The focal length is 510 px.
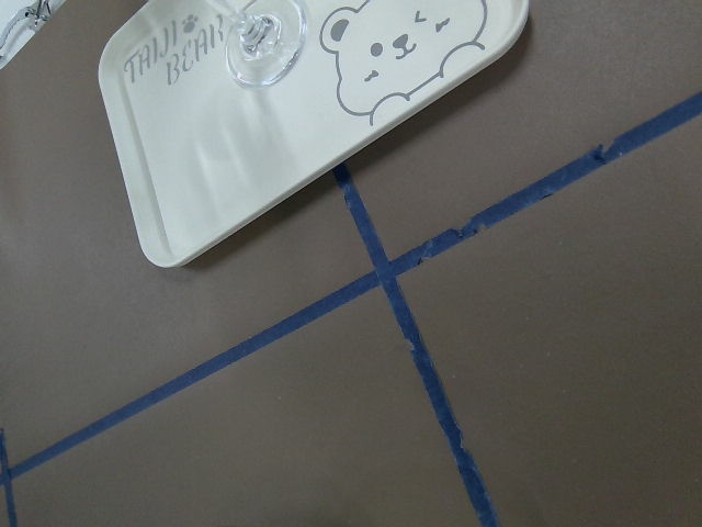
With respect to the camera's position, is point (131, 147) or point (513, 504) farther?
point (131, 147)

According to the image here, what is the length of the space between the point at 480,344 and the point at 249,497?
0.181 m

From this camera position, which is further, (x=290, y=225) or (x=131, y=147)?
(x=131, y=147)

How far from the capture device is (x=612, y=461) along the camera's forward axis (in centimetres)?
23.5

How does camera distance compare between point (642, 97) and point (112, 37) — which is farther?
point (112, 37)

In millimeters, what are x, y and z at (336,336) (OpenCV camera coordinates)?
(-10, 46, 310)

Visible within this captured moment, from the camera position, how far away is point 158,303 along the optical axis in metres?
0.385

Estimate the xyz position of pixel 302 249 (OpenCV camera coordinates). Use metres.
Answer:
(-0.033, -0.008, 0.330)

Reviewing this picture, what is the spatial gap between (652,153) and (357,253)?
0.537ft

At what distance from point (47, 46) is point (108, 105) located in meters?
0.151

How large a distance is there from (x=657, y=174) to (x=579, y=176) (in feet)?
0.112

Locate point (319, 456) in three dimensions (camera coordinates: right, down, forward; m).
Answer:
(-0.020, 0.117, 0.305)

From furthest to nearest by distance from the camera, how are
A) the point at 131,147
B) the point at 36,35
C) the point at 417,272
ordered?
the point at 36,35
the point at 131,147
the point at 417,272

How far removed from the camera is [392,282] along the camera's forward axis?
0.978 feet

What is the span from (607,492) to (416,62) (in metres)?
0.251

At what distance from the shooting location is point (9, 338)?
18.52 inches

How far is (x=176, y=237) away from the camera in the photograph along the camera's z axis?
1.247 feet

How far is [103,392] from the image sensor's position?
401 mm

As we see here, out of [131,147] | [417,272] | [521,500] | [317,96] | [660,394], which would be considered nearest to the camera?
[660,394]

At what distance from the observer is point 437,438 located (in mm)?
274

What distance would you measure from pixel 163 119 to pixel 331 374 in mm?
247

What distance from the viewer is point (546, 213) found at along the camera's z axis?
263 millimetres

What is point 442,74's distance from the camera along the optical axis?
0.297 meters
